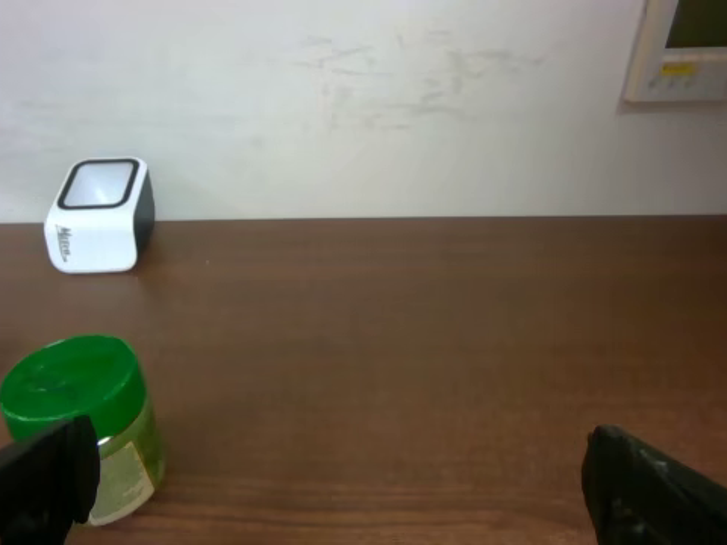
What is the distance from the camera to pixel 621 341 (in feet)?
1.364

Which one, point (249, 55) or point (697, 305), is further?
point (249, 55)

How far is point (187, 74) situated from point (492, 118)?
353 millimetres

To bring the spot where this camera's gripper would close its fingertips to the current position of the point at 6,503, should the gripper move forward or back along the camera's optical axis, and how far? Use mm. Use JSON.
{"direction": "back", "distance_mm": 26}

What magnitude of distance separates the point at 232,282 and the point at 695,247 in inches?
20.11

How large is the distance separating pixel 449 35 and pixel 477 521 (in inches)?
18.54

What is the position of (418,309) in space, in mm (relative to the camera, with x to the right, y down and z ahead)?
(49, 33, 449)

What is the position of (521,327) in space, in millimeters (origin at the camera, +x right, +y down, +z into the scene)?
(134, 47, 429)

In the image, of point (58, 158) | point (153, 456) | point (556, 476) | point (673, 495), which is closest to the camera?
point (673, 495)

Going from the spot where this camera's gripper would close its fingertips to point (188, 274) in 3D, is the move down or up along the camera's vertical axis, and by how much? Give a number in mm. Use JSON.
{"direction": "up", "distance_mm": 32}

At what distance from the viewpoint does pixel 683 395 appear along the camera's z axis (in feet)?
1.183

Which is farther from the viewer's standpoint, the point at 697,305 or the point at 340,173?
the point at 340,173

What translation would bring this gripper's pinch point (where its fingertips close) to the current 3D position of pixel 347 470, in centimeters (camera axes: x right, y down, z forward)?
(-0.3, 8.4, 20.0)

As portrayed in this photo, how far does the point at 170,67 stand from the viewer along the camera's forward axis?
1.744 feet

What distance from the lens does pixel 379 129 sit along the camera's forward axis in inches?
22.81

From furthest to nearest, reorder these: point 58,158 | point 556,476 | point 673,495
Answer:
point 58,158
point 556,476
point 673,495

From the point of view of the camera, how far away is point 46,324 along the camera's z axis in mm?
417

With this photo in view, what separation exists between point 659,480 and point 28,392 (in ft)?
0.834

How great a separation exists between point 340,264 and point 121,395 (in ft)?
1.031

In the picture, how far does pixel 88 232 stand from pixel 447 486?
411mm

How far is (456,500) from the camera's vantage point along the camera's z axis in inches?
11.00

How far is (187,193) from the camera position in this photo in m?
0.605

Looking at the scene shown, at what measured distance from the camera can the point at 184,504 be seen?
268mm

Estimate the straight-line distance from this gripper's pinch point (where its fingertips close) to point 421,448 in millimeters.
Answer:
233

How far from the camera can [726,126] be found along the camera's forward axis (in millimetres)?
599

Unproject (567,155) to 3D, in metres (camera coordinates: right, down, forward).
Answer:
(0.243, -0.141, 0.607)
